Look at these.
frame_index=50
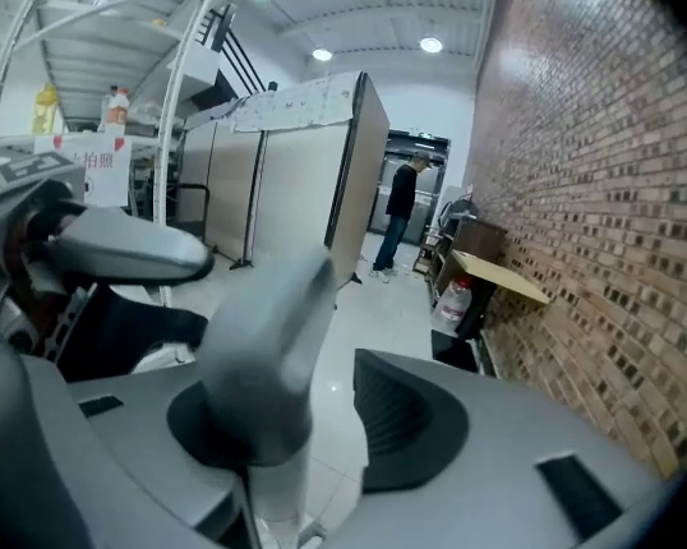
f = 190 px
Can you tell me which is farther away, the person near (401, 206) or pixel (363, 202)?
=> The person near (401, 206)
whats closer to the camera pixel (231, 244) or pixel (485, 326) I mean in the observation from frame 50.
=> Pixel (485, 326)
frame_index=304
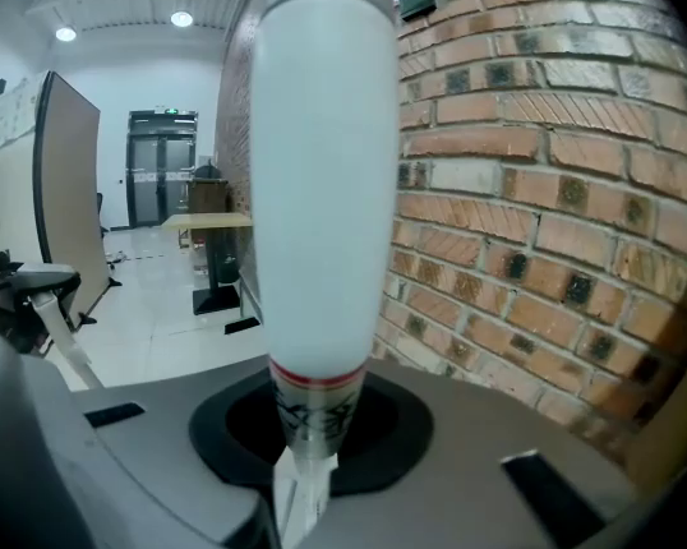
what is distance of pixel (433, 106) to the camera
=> 0.26 meters
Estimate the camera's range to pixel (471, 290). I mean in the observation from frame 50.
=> 1.58 meters
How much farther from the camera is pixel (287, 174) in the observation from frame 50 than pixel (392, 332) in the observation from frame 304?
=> 0.90 meters
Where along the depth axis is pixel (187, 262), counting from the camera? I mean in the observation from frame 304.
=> 2.01 meters
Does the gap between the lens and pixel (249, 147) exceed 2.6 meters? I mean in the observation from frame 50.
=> No
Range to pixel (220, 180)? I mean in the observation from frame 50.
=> 1.67 meters
